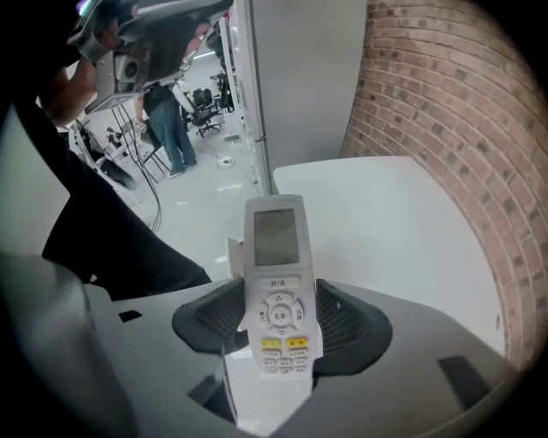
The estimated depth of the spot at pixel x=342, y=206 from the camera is 24 centimeters.
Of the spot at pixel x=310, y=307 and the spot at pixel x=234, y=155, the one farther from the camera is the spot at pixel x=234, y=155.
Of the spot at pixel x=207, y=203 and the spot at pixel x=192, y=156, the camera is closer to the spot at pixel x=207, y=203.
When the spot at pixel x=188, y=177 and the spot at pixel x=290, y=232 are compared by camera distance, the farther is the spot at pixel x=188, y=177.
